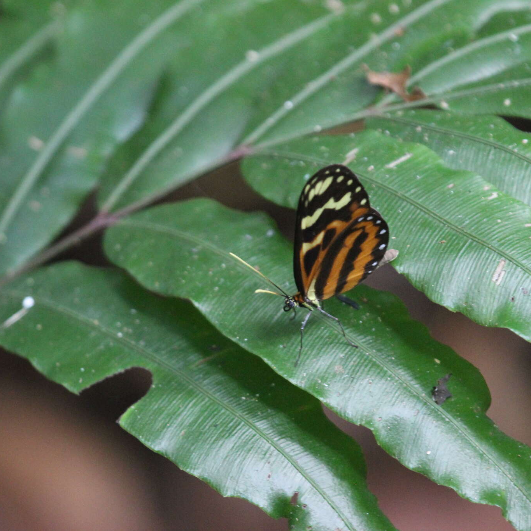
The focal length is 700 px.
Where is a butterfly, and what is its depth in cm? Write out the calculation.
Location: (331, 242)
Endpoints: (296, 365), (350, 170)
Size in pixels = sqrt((350 - 296)**2 + (365 - 170)**2) = 202 px
Real size ~ 3.7 cm
Distance = focal length * real size / size in pixels = 700 * 3.7 / 202 = 12.8 cm
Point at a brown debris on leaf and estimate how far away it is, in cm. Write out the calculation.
Location: (395, 83)
Endpoints: (364, 70), (424, 95)
Size in pixels = sqrt((424 - 364)**2 + (95 - 70)**2) = 65 px
Real size ~ 1.4 cm
Distance = focal length * real size / size in pixels = 700 * 1.4 / 65 = 15.1 cm
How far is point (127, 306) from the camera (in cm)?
15.0
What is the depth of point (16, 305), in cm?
16.0
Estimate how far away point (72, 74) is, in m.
0.176
